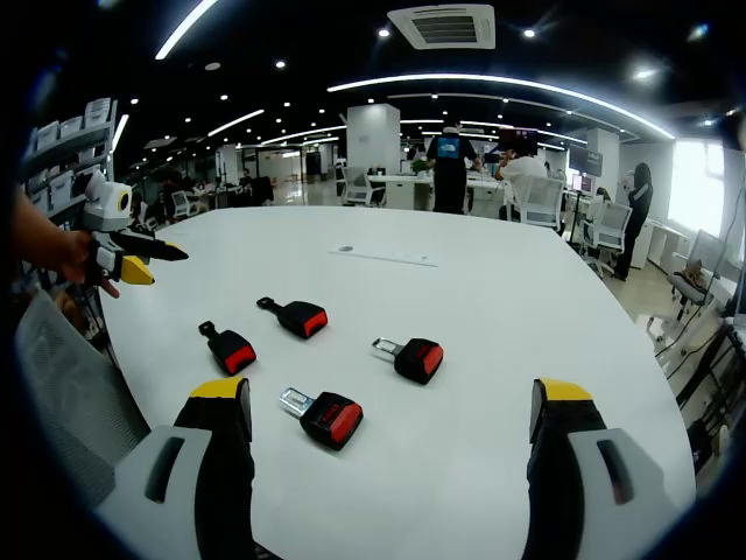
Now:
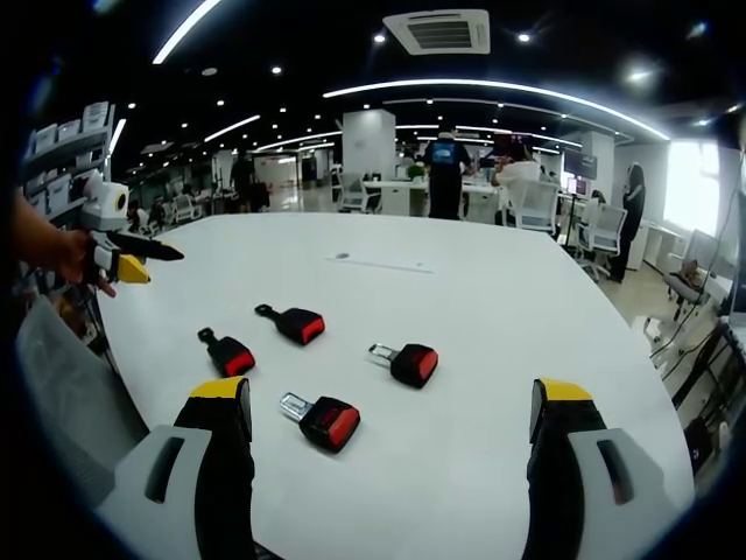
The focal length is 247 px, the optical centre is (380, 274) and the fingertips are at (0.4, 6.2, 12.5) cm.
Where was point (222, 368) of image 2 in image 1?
[222, 362]
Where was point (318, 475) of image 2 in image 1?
[319, 472]
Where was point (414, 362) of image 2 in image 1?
[418, 357]
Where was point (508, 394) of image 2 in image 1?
[513, 391]
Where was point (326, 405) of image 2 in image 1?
[328, 401]
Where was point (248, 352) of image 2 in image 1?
[249, 347]
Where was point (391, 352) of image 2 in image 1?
[395, 347]
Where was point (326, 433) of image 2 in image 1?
[327, 430]
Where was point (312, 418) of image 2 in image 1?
[314, 414]
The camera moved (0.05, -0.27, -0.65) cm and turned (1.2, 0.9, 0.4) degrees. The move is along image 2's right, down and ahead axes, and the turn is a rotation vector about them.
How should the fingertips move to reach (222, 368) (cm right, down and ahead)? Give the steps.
In image 1: (222, 362)
Lens distortion: too large to triangulate
Estimated depth ≈ 25.8 cm
Right of the camera ≈ -20.9 cm
Down from the camera ≈ 12.4 cm
From the fingertips = (right, down, depth) - fingertips = (-20.9, 12.4, 25.8) - (0.4, 6.2, 12.5) = (-21.3, 6.2, 13.3) cm
Between the fingers? no
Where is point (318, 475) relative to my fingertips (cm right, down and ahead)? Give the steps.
In image 1: (319, 472)
Lens distortion: too large to triangulate
Estimated depth ≈ 16.6 cm
Right of the camera ≈ -5.7 cm
Down from the camera ≈ 18.7 cm
From the fingertips = (right, down, depth) - fingertips = (-5.7, 18.7, 16.6) - (0.4, 6.2, 12.5) = (-6.1, 12.5, 4.1) cm
Between the fingers? no
